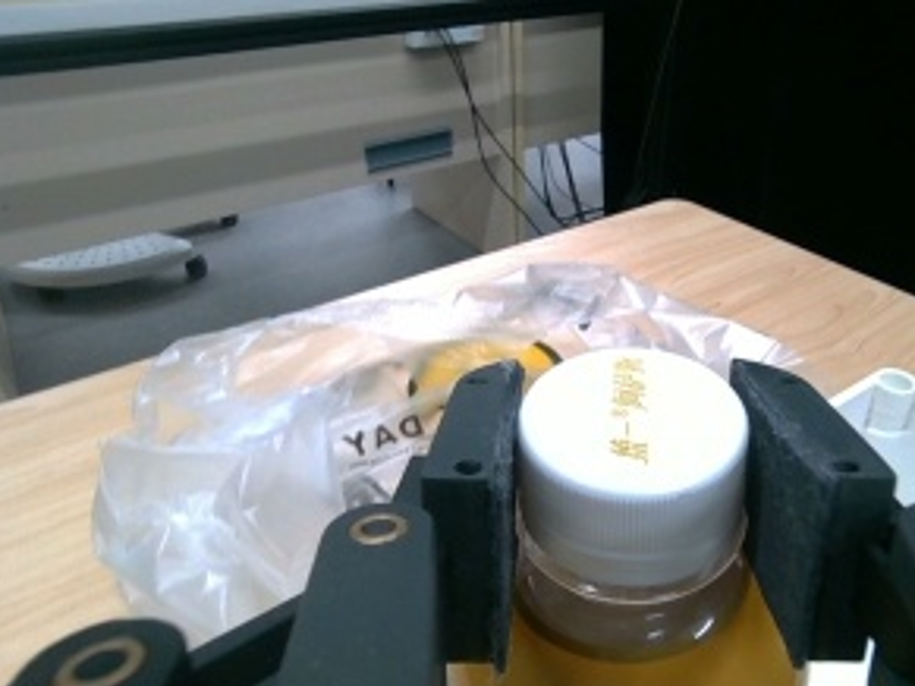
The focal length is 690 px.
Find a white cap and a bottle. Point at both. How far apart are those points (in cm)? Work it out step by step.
White cap: pixel (633, 420), depth ≈ 9.1 cm
Bottle: pixel (652, 671), depth ≈ 8.7 cm
Difference across the image ≈ 3.2 cm
Depth difference = 9.1 - 8.7 = 0.4 cm
Distance = √(difference across the image² + depth difference²) = √(3.2² + 0.4²) = 3.2 cm
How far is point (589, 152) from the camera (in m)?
1.947
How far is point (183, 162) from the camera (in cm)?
127.9
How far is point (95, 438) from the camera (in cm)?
40.1
